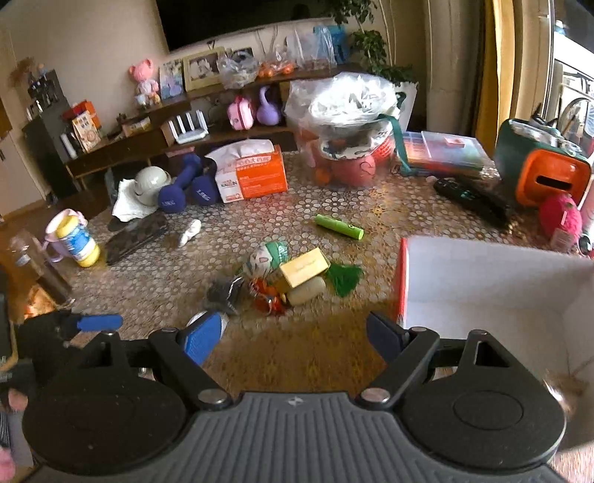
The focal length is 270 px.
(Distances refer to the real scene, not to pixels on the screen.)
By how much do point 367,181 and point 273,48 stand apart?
5.193 ft

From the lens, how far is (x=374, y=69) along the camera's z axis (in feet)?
4.254

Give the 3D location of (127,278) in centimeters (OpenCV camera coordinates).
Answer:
(-30.1, 5.6, 44.0)

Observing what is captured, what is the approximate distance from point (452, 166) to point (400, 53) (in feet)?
4.420

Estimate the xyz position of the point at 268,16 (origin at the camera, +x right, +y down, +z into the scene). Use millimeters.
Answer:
(-157, -1450, 1298)

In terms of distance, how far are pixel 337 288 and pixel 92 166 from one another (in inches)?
94.42

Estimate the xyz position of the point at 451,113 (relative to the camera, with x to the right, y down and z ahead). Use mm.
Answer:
(941, -797, 1318)

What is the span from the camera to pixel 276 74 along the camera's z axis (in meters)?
1.453

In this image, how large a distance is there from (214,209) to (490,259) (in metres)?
0.481

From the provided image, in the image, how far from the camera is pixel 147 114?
1598 mm

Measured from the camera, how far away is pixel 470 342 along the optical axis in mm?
72

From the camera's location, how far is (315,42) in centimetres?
131.7

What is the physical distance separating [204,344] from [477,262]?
278 millimetres

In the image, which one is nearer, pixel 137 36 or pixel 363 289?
pixel 363 289

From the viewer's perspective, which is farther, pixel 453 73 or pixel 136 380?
pixel 453 73

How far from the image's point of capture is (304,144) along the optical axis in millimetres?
502

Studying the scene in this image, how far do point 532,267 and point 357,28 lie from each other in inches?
67.59

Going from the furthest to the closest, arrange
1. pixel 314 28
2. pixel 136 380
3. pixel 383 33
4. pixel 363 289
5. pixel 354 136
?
1. pixel 314 28
2. pixel 383 33
3. pixel 354 136
4. pixel 363 289
5. pixel 136 380

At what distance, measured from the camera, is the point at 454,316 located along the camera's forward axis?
0.298 meters

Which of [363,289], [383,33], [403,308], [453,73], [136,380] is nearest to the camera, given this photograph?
[136,380]

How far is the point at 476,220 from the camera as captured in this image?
40.8 centimetres

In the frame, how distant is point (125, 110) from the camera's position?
71.02 inches

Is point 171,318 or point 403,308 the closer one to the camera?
point 403,308
